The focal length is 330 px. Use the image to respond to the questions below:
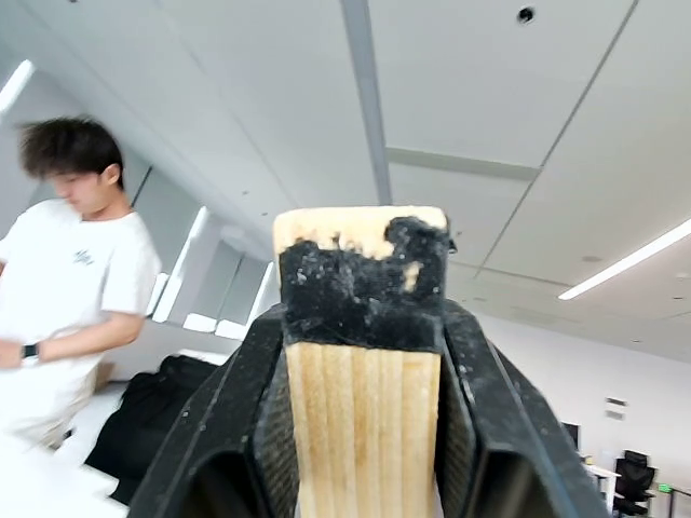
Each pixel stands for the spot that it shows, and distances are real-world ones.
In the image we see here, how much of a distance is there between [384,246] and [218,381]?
0.040 meters

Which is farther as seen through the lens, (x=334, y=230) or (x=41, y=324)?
(x=41, y=324)

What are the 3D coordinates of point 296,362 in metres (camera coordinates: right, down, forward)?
(-0.011, 0.016, 0.065)

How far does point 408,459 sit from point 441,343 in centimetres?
2.5

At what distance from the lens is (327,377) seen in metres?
0.064

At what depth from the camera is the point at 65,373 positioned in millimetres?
946

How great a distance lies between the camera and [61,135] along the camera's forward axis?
0.881 m

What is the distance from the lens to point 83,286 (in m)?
0.940

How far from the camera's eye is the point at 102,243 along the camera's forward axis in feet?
3.186

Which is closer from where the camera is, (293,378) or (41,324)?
(293,378)

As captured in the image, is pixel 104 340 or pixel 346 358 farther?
pixel 104 340

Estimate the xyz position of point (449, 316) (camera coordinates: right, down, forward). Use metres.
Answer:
(0.021, 0.008, 0.072)

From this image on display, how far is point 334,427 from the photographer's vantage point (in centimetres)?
6.6

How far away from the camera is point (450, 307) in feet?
0.245

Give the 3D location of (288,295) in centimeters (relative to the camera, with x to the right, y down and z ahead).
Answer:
(-1.3, 0.3, 6.3)

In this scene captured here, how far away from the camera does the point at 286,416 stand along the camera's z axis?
6.4 cm

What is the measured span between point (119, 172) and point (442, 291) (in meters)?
1.232

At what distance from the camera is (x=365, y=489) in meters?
0.069

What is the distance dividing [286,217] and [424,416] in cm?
4.7
